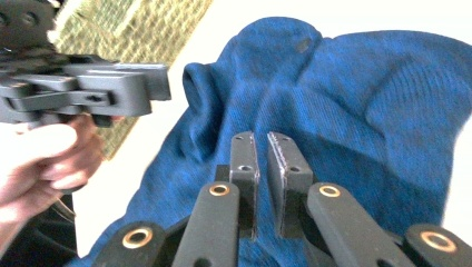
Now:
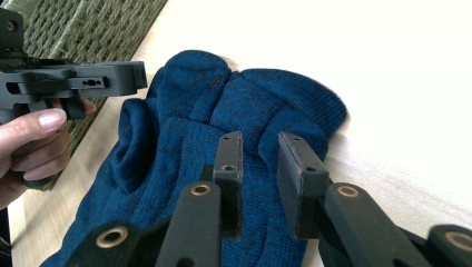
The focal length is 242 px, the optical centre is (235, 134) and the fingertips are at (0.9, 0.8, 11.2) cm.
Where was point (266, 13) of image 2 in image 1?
out of view
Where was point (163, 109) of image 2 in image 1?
[242, 70]
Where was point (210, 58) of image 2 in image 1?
[296, 23]
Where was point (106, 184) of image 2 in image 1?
[173, 154]
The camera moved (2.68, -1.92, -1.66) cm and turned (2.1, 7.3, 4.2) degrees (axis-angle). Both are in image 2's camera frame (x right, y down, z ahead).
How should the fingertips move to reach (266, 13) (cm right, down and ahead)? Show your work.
Match in image 1: out of view, so can't triangulate
Depth by eye ≈ 19.3 cm
Right of the camera = (x − centre x) × depth / focal length = (266 − 235) × 19.3 / 242 = 2.5 cm
Down from the camera = (y − centre y) × depth / focal length = (13 − 134) × 19.3 / 242 = -9.7 cm
From the fingertips = (right, down, depth) − fingertips = (2.5, -9.7, 19.3) − (0.9, 0.8, 11.2) = (1.6, -10.5, 8.1) cm
If I closed now, would that point be between the fingertips? no
